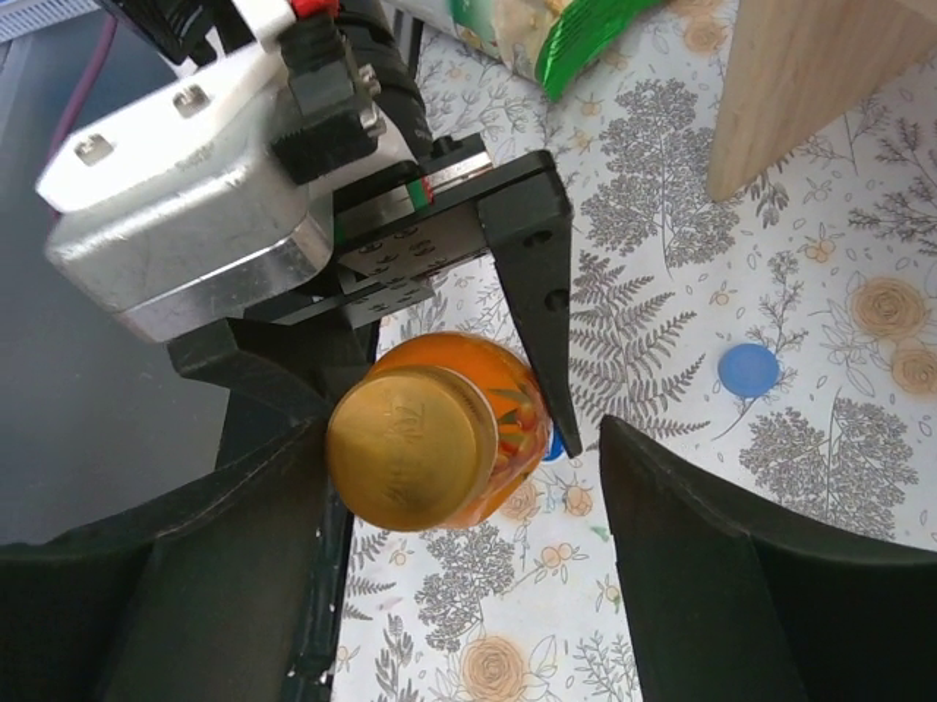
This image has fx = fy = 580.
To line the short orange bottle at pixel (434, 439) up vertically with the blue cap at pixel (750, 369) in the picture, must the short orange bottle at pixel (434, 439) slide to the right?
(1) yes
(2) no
1
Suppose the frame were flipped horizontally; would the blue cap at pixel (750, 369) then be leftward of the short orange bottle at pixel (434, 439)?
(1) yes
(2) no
1
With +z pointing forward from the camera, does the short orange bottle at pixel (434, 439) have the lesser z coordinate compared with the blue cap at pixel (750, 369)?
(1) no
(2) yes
2
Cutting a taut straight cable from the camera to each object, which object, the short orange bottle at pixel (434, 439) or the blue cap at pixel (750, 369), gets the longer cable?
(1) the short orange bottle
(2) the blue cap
2
